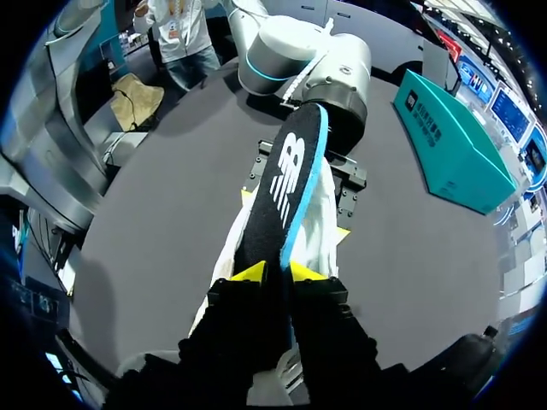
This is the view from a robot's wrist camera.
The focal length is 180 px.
From the viewpoint of this photo, the spot at pixel column 251, row 108 is 36 cm away.
Of the two, the spot at pixel column 224, row 89 and the spot at pixel column 311, row 295, the one nearest the camera is the spot at pixel column 311, row 295.
Measured from the camera, the spot at pixel column 248, row 281 is 8 cm away.
From the camera's viewpoint, the closer of the spot at pixel column 298, row 283 and the spot at pixel column 187, row 174 is the spot at pixel column 298, row 283.
